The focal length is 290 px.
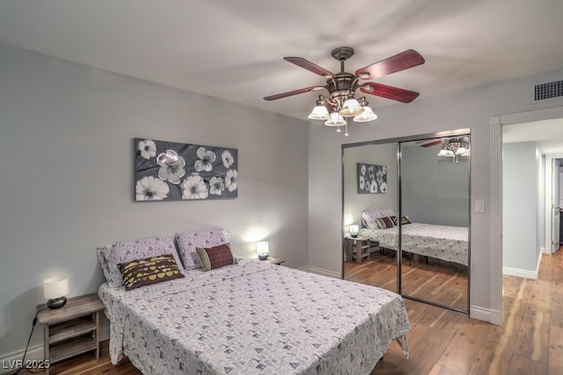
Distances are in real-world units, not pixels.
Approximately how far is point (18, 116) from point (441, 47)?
3.53 meters

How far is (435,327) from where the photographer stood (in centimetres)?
309

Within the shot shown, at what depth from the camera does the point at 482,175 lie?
10.7 feet

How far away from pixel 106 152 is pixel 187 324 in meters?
1.90

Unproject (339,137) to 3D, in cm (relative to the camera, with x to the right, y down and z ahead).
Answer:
(91, -79, 459)

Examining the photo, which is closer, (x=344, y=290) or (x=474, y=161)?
(x=344, y=290)

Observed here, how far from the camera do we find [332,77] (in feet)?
7.32

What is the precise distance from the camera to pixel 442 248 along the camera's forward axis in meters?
3.72

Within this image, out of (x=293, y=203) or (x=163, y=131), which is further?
(x=293, y=203)

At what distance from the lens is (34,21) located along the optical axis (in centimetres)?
202

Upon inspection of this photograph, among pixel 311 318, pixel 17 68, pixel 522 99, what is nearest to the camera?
pixel 311 318

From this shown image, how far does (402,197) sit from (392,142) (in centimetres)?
77

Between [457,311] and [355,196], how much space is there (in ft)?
6.37

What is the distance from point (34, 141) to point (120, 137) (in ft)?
2.20

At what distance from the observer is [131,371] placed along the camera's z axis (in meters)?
2.36

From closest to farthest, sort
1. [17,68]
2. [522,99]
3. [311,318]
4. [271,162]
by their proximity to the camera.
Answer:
[311,318], [17,68], [522,99], [271,162]

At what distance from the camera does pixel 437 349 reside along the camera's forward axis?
8.70ft

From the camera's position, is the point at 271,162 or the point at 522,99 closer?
the point at 522,99

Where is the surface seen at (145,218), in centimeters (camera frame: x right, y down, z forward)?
(-146, 33, 311)

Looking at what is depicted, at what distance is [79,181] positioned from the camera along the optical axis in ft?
8.85

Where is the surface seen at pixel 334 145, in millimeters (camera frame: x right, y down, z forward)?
(853, -670, 4648)

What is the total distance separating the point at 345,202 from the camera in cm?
456

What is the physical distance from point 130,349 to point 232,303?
819 mm
